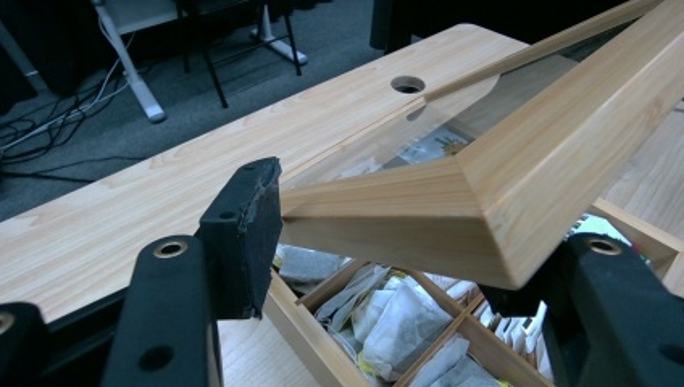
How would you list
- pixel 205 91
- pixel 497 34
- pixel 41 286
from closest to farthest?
pixel 41 286 < pixel 497 34 < pixel 205 91

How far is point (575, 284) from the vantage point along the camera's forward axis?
0.07 m

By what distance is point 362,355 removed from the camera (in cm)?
20.4

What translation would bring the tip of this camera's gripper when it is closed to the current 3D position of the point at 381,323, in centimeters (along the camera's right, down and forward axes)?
(1.3, 7.4, 9.3)

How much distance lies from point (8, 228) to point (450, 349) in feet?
1.36

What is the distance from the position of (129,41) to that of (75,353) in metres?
2.15

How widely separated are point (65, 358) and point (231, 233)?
0.120 ft

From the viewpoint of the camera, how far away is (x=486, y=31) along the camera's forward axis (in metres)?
0.64

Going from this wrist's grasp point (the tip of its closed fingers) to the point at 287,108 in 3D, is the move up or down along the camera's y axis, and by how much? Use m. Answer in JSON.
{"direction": "up", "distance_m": 0.116}

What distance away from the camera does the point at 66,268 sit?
0.31 metres

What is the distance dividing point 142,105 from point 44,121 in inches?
17.18

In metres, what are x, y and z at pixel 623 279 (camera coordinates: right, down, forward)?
(0.050, 0.015, 0.062)

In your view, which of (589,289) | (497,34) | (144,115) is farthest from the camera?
(144,115)

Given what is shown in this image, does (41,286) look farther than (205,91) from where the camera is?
No

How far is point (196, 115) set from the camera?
62.93 inches

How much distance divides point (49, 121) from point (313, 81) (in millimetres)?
1221

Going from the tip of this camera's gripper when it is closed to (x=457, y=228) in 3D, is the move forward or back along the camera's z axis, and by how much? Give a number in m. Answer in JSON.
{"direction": "back", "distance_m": 0.044}

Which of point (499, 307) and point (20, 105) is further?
point (20, 105)

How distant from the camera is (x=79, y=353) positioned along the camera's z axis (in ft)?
0.21

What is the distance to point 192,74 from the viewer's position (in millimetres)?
1846

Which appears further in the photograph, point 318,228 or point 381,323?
point 381,323

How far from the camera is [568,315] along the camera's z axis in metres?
0.07

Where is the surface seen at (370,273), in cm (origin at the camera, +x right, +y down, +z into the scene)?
(1.8, 5.1, 22.4)

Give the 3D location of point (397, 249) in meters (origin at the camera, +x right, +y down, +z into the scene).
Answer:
(0.014, 0.014, 0.088)

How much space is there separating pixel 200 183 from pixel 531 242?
0.36 m

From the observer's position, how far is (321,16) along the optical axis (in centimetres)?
235.8

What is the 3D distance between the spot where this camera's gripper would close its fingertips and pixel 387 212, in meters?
0.03
